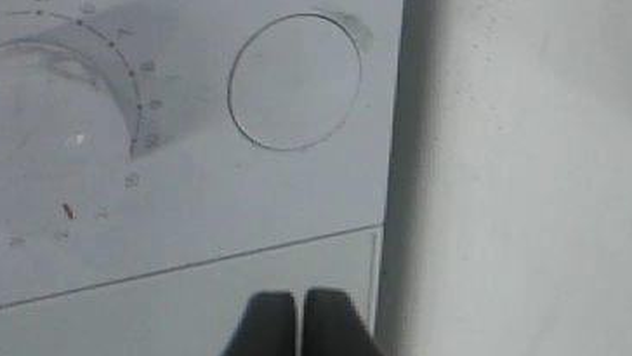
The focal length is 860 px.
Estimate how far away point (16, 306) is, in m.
0.205
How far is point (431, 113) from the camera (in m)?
0.241
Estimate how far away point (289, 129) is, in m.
0.215
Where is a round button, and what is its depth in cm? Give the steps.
Pixel: (294, 82)
Endpoints: (294, 14), (294, 150)
Size in pixels = 150 - 14 = 136 px
True size ≈ 3.5 cm
Distance = focal length × true size / size in pixels = 860 × 3.5 / 136 = 22.1 cm
